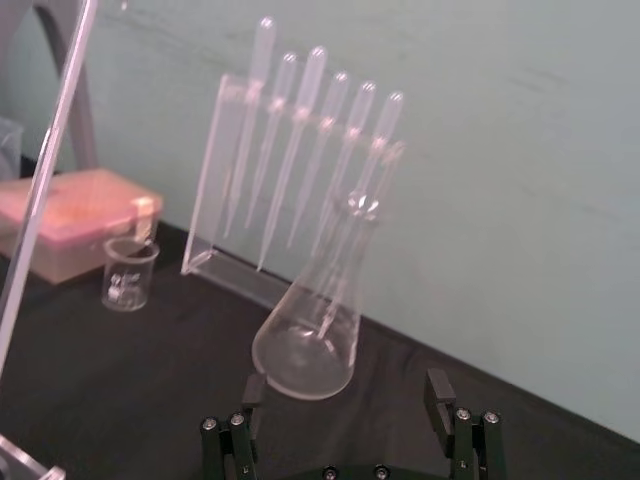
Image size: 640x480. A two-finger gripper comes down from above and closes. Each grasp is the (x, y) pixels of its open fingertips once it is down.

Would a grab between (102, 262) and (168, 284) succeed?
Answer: Yes

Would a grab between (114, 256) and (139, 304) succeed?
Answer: Yes

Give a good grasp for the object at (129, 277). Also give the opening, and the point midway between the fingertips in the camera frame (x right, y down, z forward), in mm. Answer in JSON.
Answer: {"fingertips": [[87, 275], [166, 281]], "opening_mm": 61, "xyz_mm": [-164, 27, 329]}

